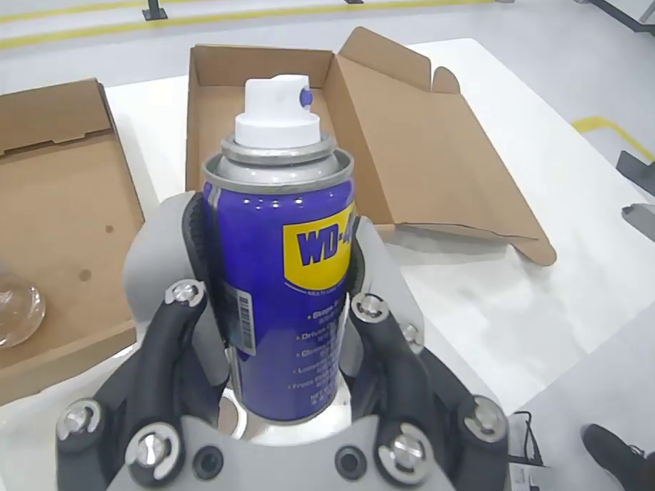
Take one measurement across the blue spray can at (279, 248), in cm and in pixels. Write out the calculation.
Actual size ≈ 4.4 cm
Edge pixels: (209, 252), (350, 245)
Size in the image = √((350 - 209)² + (252 - 245)²) = 141 px
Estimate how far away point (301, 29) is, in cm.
221.9
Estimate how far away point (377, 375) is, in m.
0.080
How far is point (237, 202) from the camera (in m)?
0.095
